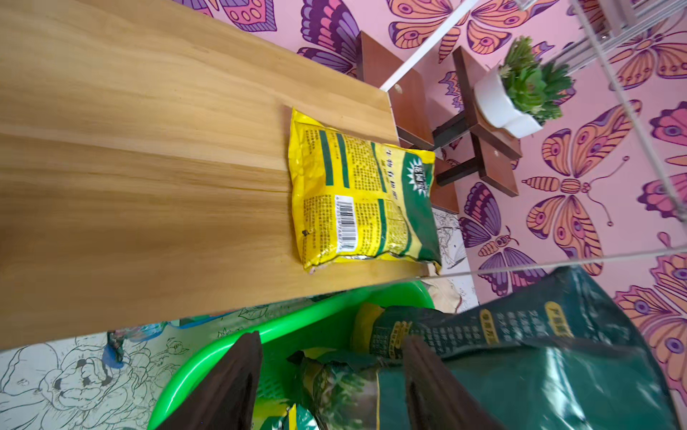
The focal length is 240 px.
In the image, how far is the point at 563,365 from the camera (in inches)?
4.38

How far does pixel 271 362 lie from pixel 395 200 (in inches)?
10.33

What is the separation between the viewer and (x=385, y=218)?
0.593 feet

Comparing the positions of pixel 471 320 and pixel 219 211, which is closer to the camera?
pixel 219 211

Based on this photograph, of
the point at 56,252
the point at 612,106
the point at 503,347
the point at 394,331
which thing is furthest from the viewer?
the point at 612,106

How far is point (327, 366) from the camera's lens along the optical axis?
0.834ft

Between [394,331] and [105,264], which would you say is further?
[394,331]

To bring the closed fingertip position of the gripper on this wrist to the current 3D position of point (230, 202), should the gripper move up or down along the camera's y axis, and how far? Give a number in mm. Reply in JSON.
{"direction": "up", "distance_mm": 56}

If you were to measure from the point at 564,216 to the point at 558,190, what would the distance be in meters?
0.06

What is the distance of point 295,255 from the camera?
0.535 ft

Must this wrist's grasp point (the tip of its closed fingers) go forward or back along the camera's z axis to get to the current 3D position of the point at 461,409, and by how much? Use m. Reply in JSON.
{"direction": "back", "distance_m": 0.033}

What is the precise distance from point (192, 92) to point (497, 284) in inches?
29.52

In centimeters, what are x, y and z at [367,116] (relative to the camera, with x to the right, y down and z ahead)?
(3.5, -8.9, 24.3)

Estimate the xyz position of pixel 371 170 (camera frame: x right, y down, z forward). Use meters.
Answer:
(0.030, -0.030, 0.189)

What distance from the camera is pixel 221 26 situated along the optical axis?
0.18 meters

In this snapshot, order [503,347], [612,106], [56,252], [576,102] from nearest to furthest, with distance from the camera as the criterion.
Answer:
[56,252] < [503,347] < [612,106] < [576,102]

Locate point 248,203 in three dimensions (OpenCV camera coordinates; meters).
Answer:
(-0.054, -0.004, 0.154)

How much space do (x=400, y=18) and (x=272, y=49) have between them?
1.113 ft

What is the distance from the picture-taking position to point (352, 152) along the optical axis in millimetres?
186

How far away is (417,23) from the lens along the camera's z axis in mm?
435

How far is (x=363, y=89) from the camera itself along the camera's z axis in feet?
0.82

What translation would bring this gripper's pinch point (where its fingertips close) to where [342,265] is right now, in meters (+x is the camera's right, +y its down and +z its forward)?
(0.007, -0.012, 0.087)

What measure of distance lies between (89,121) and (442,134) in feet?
1.56

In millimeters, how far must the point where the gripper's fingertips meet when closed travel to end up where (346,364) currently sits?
165

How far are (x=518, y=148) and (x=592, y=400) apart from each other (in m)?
0.40

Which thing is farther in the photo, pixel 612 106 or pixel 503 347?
pixel 612 106

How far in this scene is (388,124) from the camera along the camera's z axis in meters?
0.26
